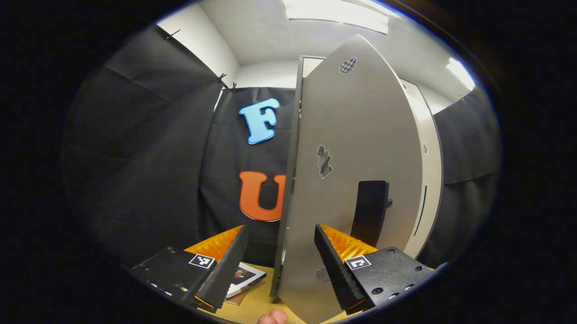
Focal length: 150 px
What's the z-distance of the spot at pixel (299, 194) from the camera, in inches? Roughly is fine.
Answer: I'd say 11 inches.
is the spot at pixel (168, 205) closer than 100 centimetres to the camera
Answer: yes
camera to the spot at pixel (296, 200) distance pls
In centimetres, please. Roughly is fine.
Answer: Looks like 28 centimetres.
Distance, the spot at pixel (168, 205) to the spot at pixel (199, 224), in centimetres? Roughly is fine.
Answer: Close to 25 centimetres.
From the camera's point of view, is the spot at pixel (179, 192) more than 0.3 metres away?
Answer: yes
